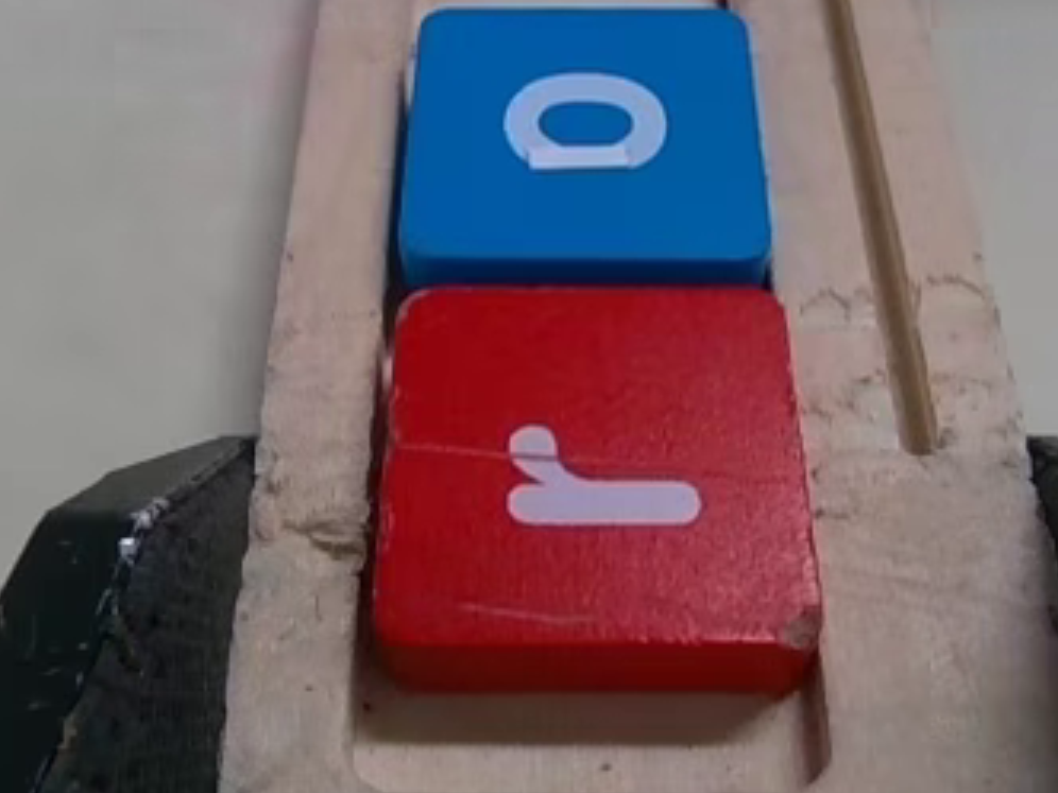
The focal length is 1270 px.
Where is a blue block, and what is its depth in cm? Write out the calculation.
Position in the image: (581, 148)
Edge pixels: (406, 148), (760, 148)
Span in pixels = 760 - 406 = 354 px
True span: about 3.0 cm
Depth = focal length * true span / span in pixels = 1270 * 3.0 / 354 = 10.8 cm
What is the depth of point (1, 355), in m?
0.107
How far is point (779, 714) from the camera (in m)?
0.084
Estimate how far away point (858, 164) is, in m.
0.109
